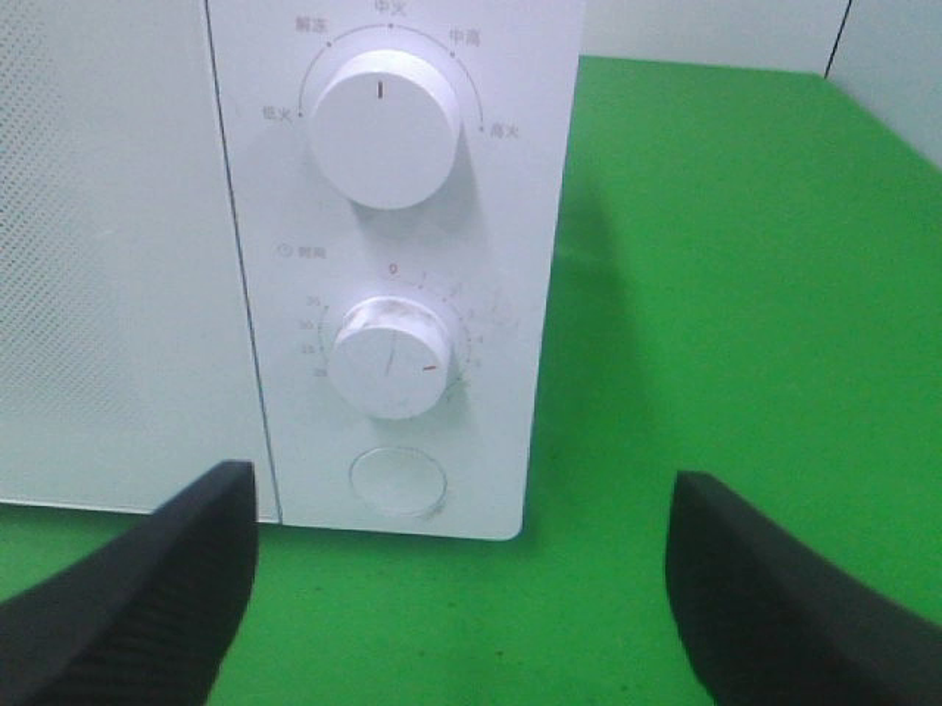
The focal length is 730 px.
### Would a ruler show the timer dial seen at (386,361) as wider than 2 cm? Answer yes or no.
Yes

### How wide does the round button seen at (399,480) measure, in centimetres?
About 3.5 cm

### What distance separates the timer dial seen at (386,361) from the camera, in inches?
About 8.6 in

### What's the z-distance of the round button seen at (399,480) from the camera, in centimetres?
About 26.3 cm

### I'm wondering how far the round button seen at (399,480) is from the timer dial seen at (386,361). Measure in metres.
About 0.064 m

